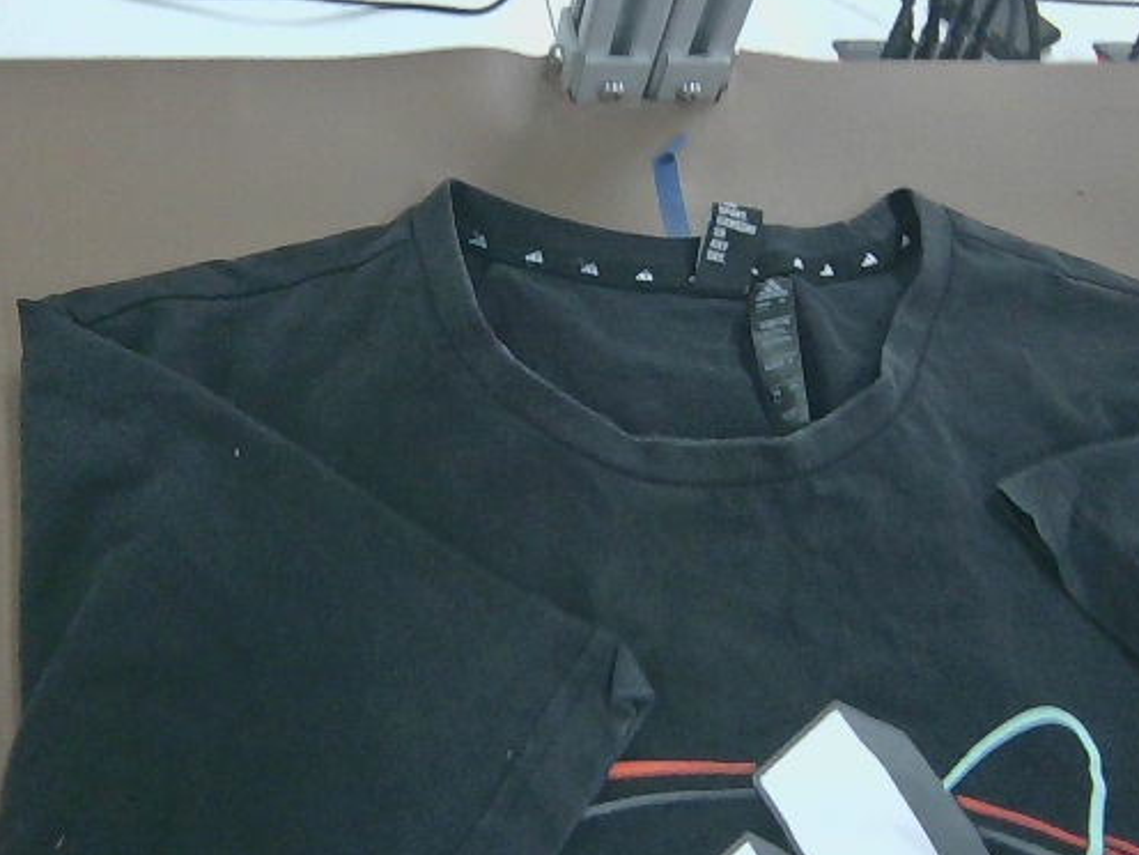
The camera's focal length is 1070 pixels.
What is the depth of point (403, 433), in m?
0.339
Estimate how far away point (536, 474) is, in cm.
34.0
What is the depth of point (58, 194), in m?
0.371
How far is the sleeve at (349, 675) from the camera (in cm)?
29.6
